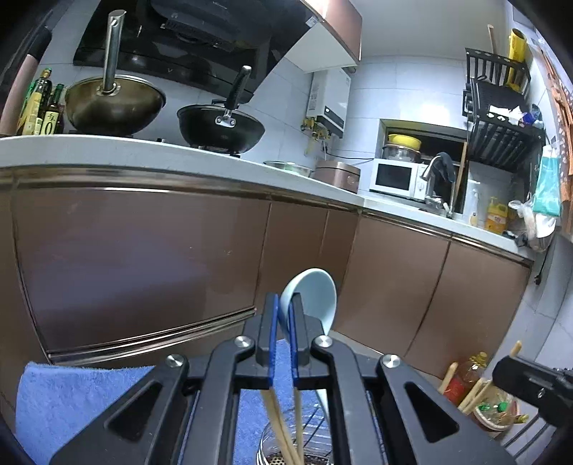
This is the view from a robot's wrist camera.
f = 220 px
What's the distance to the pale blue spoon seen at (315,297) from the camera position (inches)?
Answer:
5.5 inches or so.
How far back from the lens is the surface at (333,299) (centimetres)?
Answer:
14.5 centimetres.
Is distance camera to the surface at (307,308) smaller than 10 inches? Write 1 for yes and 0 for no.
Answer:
1
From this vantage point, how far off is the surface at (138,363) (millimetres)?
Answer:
Maybe 344 millimetres.
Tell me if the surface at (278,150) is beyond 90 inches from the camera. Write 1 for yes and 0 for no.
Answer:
0
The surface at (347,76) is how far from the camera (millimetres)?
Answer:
About 1311 millimetres.
